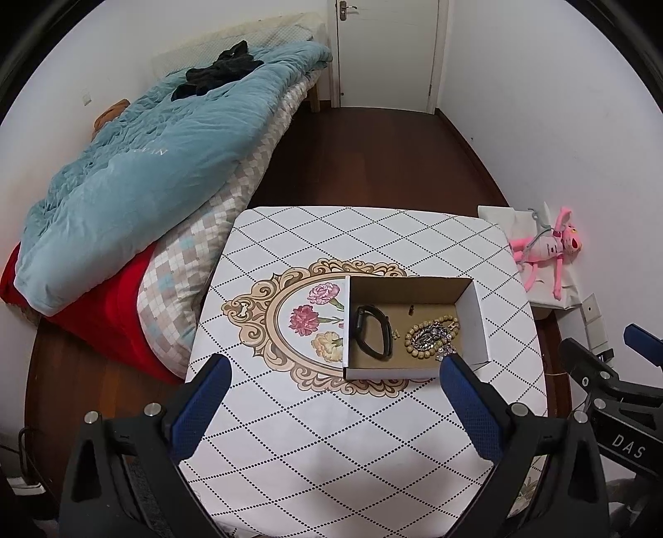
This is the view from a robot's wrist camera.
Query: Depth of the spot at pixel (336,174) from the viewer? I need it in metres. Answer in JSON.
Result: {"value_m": 1.283}
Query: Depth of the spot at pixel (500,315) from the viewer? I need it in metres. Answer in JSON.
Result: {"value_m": 0.354}
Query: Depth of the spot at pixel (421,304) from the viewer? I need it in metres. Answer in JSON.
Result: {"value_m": 0.370}
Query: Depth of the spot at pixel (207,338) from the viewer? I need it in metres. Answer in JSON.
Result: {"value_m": 0.349}
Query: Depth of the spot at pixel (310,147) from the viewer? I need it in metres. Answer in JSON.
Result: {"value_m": 1.454}
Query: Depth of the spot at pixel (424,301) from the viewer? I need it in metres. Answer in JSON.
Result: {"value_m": 0.362}
